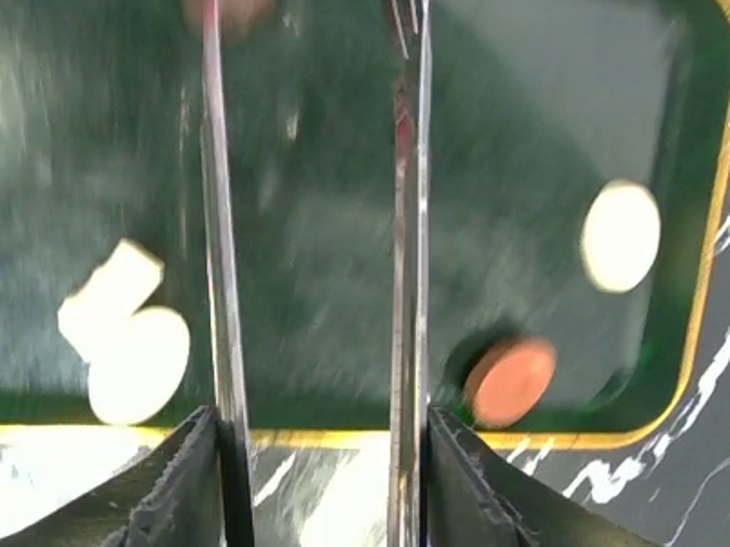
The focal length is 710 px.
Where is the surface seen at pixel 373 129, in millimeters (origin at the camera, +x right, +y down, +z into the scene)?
(3, -51, 263)

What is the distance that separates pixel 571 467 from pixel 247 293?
16.3cm

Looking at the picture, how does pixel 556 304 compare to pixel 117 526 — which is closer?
pixel 117 526

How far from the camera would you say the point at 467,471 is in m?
0.10

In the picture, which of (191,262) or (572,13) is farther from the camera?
(572,13)

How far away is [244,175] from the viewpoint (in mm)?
252

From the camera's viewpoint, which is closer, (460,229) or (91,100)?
(91,100)

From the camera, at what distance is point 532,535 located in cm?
8.1

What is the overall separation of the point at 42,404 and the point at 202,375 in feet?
0.18

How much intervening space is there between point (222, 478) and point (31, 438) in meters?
0.14

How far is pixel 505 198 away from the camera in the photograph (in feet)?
0.92

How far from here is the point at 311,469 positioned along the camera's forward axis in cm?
27.7

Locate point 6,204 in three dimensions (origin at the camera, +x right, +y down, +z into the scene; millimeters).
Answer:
(-119, -23, 232)

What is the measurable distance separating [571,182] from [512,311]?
55 mm

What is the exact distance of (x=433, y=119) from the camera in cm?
26.9

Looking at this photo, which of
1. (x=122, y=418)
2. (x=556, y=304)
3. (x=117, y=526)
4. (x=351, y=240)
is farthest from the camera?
(x=556, y=304)

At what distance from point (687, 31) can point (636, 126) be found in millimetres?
40

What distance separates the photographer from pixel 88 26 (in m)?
0.23

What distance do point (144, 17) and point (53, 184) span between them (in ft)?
0.21

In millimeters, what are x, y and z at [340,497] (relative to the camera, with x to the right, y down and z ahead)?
(-10, 90, 281)

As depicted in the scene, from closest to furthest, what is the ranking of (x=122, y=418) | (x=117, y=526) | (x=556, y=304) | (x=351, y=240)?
(x=117, y=526) < (x=122, y=418) < (x=351, y=240) < (x=556, y=304)

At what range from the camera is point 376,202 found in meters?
0.27

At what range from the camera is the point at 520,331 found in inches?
11.39
